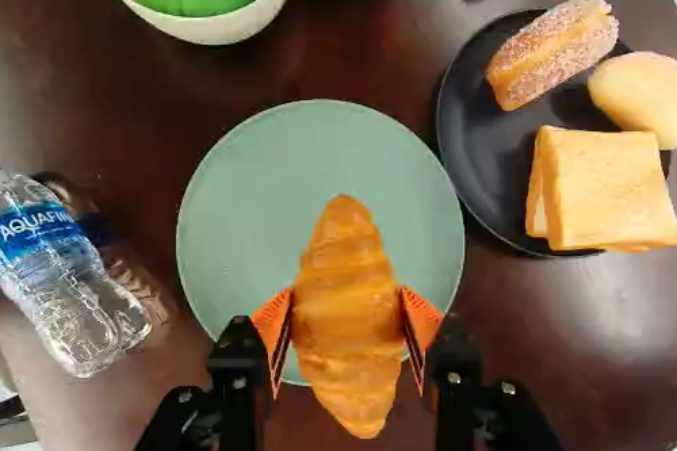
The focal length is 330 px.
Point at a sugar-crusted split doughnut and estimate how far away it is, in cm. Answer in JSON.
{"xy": [554, 52], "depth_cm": 27.6}
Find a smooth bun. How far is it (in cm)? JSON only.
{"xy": [649, 95], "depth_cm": 29.0}
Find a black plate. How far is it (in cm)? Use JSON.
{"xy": [459, 167], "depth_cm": 31.6}
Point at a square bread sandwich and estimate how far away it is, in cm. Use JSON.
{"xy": [604, 192], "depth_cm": 28.7}
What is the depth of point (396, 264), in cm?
30.7
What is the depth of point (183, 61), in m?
0.304
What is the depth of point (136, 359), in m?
0.284
